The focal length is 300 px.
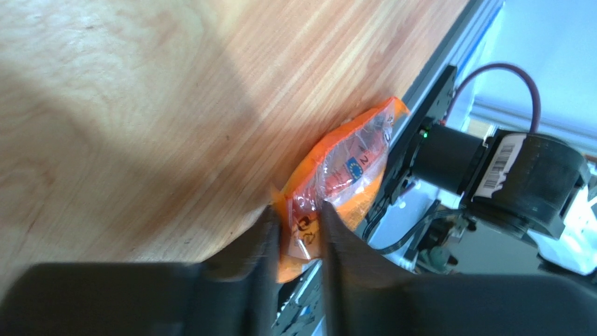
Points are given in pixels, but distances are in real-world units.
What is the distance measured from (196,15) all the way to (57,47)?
36 mm

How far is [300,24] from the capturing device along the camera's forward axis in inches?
4.87

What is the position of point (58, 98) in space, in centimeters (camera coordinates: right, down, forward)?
(-5.7, -1.7, 6.9)

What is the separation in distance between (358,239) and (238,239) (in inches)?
1.52

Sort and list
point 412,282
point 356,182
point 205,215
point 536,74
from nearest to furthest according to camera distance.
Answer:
point 412,282, point 205,215, point 356,182, point 536,74

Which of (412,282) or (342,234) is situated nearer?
(412,282)

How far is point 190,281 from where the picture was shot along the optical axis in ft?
0.130

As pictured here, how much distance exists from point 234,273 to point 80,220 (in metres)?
0.052

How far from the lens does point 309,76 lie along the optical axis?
14.4cm

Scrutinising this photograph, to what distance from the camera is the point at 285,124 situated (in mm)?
144

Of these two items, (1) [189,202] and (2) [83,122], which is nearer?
(2) [83,122]

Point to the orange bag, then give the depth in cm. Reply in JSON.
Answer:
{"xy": [350, 165], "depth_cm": 16.8}

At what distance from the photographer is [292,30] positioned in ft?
0.399

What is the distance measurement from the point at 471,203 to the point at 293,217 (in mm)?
216

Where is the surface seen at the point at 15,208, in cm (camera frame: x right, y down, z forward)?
(-6.9, 0.9, 7.1)

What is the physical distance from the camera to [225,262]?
0.077 m

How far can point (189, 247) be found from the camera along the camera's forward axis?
0.125 m

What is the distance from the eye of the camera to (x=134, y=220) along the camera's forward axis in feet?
0.325
